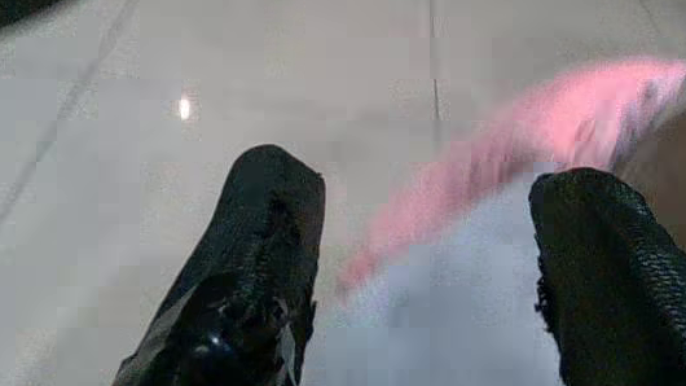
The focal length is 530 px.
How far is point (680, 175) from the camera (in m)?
0.37
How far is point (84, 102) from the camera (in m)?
0.80
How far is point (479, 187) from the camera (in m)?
0.47
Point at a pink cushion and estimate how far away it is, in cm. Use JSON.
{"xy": [583, 118], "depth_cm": 42.3}
